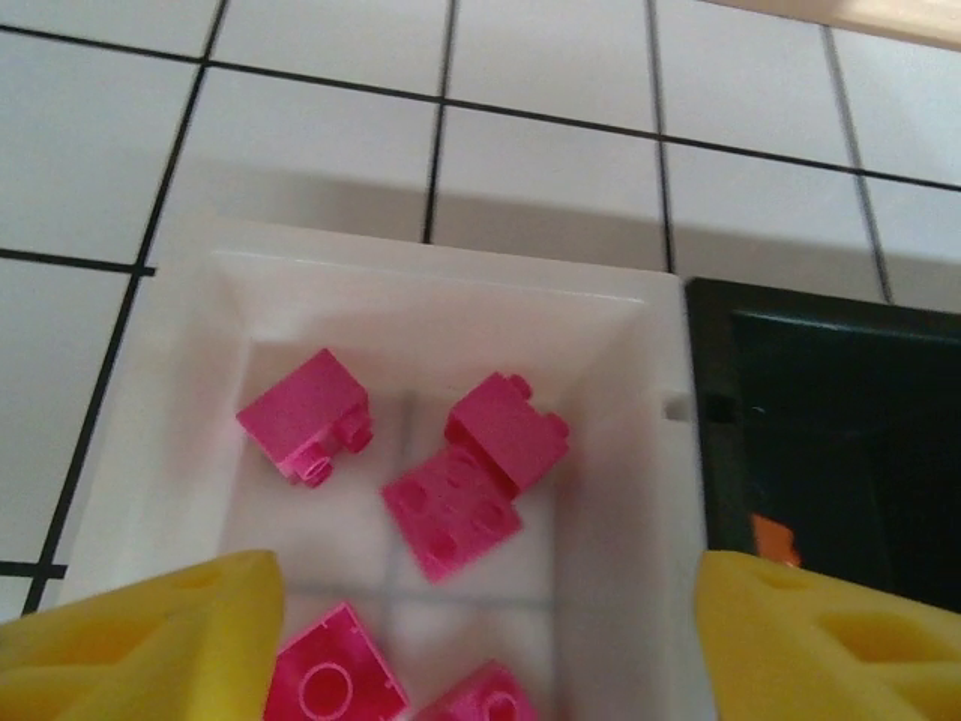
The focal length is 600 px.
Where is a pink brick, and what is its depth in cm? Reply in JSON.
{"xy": [452, 514], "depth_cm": 16.6}
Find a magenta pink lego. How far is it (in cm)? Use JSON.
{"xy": [488, 694], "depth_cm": 15.5}
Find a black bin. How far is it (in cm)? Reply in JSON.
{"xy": [829, 397], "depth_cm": 18.8}
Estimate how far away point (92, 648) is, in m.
0.072
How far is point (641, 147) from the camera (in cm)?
26.4
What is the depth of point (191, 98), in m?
0.237
